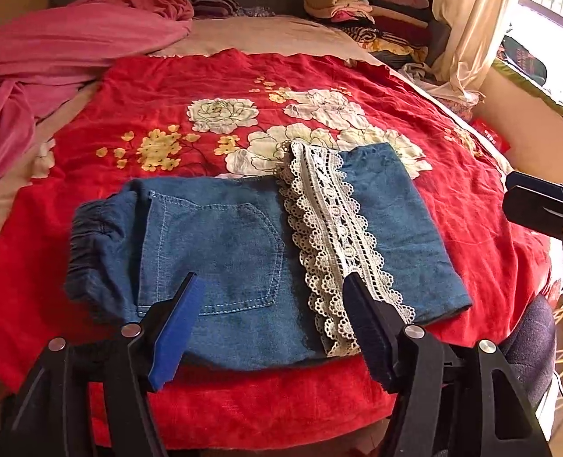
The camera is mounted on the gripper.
nearer item, the point at x=432, y=85 vs the point at x=482, y=165: The point at x=482, y=165.
the point at x=449, y=42 farther than the point at x=165, y=294 by: 106.0cm.
estimated depth of the point at x=202, y=56: 57.0cm.
the point at x=367, y=339 range from camera: 8.4cm.
